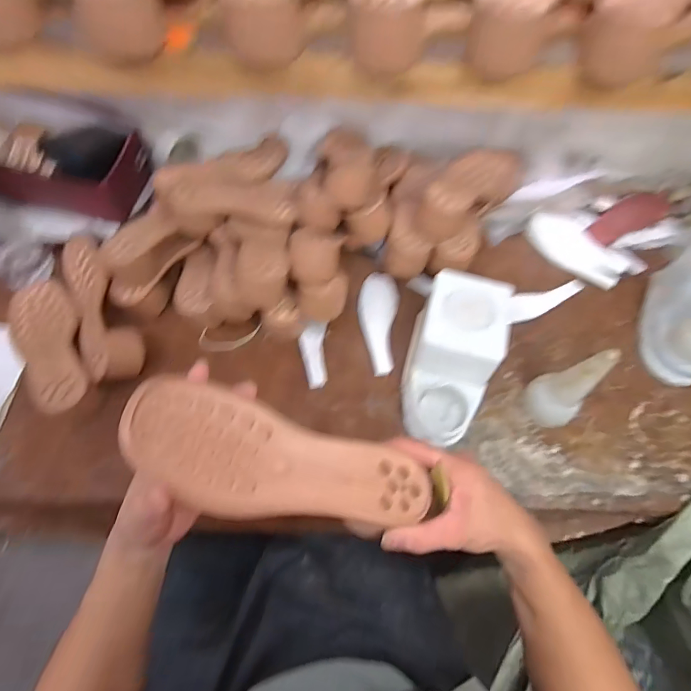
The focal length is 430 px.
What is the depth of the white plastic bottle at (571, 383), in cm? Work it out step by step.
Edges: (523, 397), (619, 359)
Real span ≈ 12.8 cm
Span in pixels = √((619 - 523)² + (397 - 359)²) = 103 px
Distance = focal length · real span / span in pixels = 430 · 12.8 / 103 = 53.4 cm
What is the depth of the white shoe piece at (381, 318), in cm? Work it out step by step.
Edges: (384, 273), (375, 376)
Real span ≈ 15.4 cm
Span in pixels = √((384 - 375)² + (376 - 273)²) = 103 px
Distance = focal length · real span / span in pixels = 430 · 15.4 / 103 = 64.3 cm
